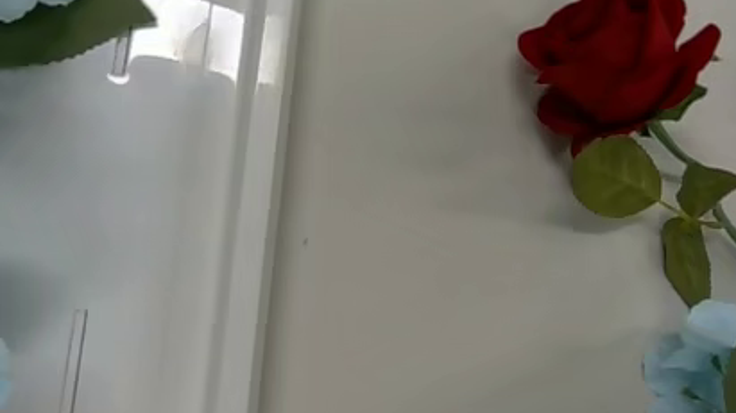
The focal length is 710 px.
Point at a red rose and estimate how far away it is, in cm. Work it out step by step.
Position in the image: (618, 56)
Endpoints: (539, 118), (682, 2)
Size in the image = √((682 − 539)² + (118 − 2)²) = 184 px
Actual size ≈ 9.0 cm
Depth = focal length × actual size / size in the image = 710 × 9.0 / 184 = 34.7 cm
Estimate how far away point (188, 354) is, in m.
0.301
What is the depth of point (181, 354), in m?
0.300
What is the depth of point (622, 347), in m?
0.374
